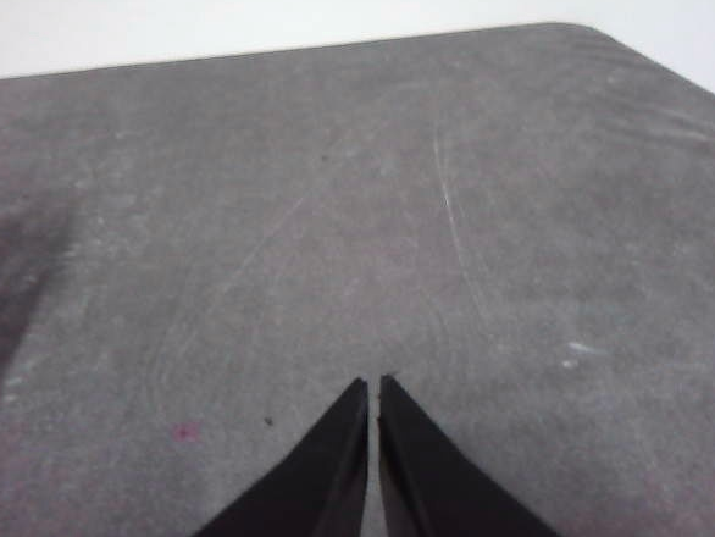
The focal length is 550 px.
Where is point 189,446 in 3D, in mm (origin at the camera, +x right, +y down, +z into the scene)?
(-73, 78, 244)

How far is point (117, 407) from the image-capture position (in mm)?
263

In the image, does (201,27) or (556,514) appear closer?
(556,514)

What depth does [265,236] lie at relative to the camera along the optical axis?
1.201ft

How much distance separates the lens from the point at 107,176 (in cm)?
43.8

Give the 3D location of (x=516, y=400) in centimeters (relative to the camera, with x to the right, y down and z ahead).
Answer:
(7.4, 6.2, 25.6)

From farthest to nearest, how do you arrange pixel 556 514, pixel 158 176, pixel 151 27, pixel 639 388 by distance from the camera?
pixel 151 27 → pixel 158 176 → pixel 639 388 → pixel 556 514

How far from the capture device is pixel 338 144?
0.468 m

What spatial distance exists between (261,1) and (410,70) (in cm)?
19.0

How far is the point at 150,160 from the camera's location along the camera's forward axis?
17.97 inches

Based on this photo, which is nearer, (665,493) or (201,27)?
(665,493)

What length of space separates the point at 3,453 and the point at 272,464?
0.391ft

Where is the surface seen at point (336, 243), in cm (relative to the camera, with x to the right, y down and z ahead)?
(-1.4, -1.6, 35.7)

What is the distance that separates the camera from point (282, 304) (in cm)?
31.4

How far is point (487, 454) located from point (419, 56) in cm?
51.3

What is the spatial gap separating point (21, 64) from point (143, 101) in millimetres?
193

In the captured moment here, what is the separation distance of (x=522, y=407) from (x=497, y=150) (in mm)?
255

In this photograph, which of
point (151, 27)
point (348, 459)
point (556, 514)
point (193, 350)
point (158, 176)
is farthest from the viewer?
point (151, 27)

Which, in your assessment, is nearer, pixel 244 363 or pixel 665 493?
pixel 665 493

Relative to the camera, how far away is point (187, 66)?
63.6cm

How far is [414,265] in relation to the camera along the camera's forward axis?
33.7 cm

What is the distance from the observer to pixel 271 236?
1.200ft

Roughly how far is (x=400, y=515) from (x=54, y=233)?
0.360m
